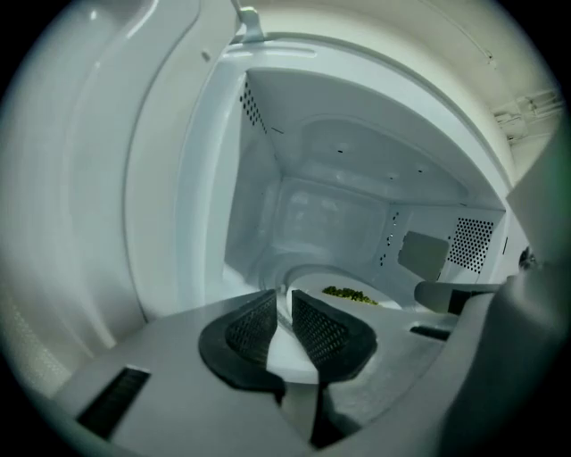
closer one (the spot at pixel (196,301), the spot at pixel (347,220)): spot at pixel (196,301)
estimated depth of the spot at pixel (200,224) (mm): 59
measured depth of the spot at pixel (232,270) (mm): 146
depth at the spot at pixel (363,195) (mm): 293
